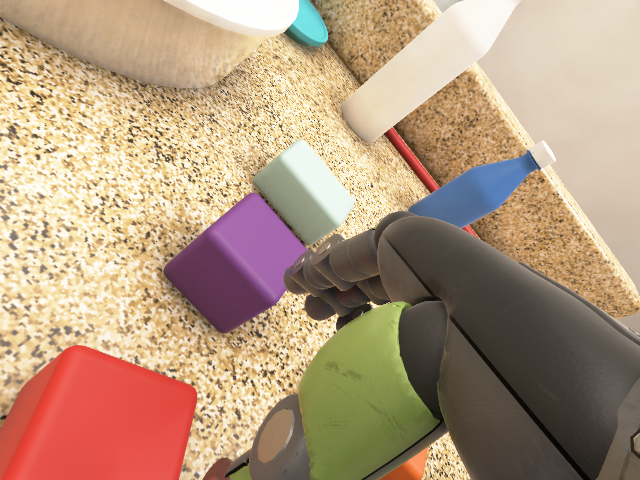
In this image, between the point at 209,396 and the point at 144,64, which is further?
the point at 144,64

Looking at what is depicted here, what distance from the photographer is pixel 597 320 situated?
2.95 inches

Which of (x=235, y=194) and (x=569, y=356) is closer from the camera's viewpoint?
(x=569, y=356)

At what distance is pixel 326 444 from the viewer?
3.57 inches

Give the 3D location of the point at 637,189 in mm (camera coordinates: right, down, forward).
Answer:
(833, -132, 1135)

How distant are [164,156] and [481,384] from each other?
11.98 inches

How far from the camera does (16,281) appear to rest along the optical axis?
216mm

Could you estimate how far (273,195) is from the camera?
376 mm

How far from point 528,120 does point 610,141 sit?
0.20m

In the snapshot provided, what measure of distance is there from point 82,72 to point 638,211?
1.33 metres

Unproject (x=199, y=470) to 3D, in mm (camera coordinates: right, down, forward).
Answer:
(-66, 125, 236)

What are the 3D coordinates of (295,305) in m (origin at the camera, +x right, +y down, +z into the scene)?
(-0.020, 0.053, 0.348)

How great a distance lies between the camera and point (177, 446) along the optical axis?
175mm

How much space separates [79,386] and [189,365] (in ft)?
0.34

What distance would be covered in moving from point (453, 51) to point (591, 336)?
0.49m

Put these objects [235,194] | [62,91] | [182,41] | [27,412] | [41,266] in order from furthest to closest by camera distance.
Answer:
[235,194] > [182,41] > [62,91] > [41,266] > [27,412]

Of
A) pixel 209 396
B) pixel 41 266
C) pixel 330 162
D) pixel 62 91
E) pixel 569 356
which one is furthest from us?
pixel 330 162

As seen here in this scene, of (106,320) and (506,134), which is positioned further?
(506,134)

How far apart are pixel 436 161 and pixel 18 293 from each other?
605 millimetres

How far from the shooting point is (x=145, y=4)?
28.0 centimetres

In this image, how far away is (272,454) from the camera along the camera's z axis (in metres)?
0.10

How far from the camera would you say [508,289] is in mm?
81

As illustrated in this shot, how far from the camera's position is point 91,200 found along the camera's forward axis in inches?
10.46
